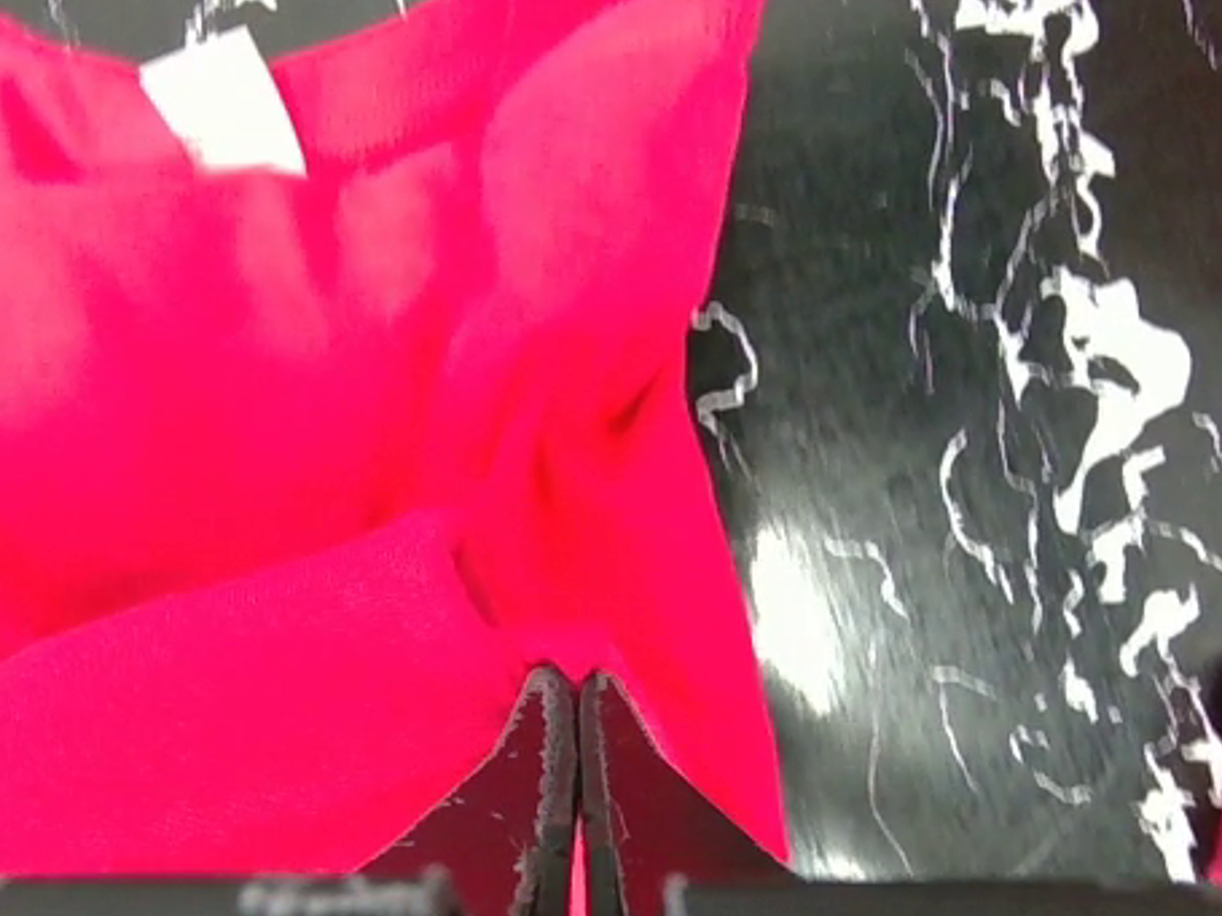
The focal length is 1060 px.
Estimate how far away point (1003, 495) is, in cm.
24.7
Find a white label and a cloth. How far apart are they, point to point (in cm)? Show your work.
White label: at (213, 92), depth ≈ 23.6 cm
Cloth: at (183, 498), depth ≈ 24.3 cm
Offset in the image plane ≈ 9.2 cm
Depth offset = 24.3 - 23.6 = 0.7 cm
Straight-line distance = sqrt(offset in the image plane^2 + depth offset^2) = sqrt(9.2^2 + 0.7^2) = 9.2 cm
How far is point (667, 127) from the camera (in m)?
0.214
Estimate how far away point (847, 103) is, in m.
0.241
